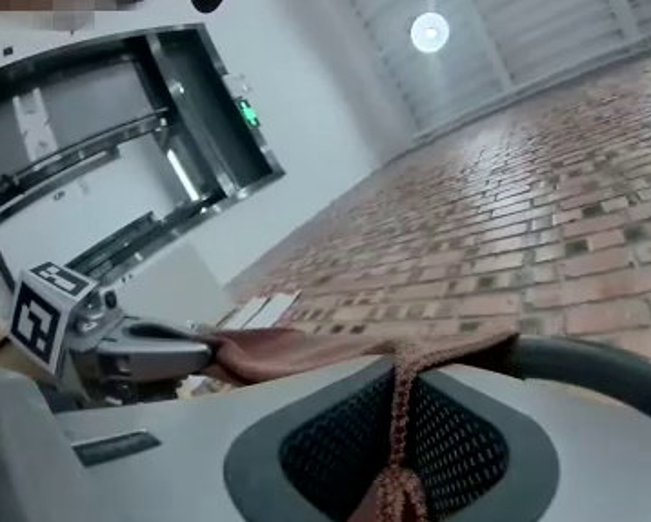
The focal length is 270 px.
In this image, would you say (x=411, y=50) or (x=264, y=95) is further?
(x=411, y=50)

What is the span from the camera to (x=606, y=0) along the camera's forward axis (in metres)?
1.271

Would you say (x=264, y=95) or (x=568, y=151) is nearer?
(x=568, y=151)

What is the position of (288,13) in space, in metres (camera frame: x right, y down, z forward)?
(-0.768, -3.435, 3.082)

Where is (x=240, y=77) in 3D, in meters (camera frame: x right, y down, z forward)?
(-1.002, -1.877, 2.585)

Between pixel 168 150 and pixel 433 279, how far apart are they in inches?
109.61

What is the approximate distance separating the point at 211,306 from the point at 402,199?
3.736 feet

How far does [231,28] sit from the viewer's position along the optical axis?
2607mm

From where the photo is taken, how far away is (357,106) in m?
3.683

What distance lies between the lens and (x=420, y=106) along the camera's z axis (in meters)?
3.837

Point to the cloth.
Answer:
(377, 519)

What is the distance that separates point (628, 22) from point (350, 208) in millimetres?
4385

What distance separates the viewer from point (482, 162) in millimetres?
1142

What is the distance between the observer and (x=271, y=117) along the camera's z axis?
287.7 centimetres

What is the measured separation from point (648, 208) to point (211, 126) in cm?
312.6

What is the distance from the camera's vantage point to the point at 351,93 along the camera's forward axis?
365.0 centimetres

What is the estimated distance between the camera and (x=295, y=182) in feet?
9.735

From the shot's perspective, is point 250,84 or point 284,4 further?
point 284,4
